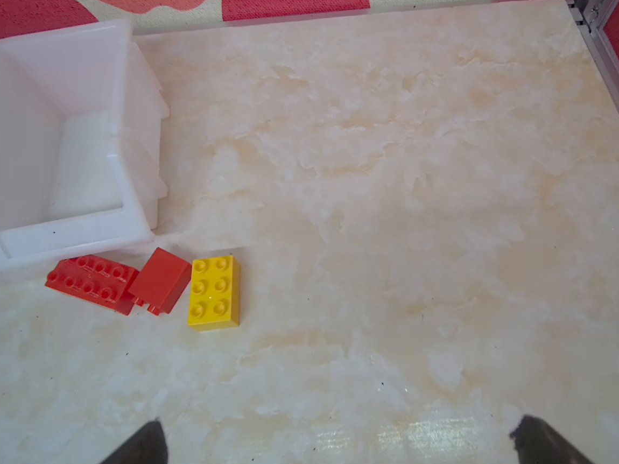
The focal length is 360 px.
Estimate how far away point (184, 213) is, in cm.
32.2
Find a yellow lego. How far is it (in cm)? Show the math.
Pixel: (216, 273)
Edges: (213, 328), (215, 257)
Size in the image = sqrt((215 - 213)^2 + (328 - 257)^2) = 71 px
Physical size: about 5.0 cm
Distance from the camera = focal length * physical size / size in the image = 360 * 5.0 / 71 = 25.4 cm
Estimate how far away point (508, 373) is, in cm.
25.4
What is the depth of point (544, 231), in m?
0.299
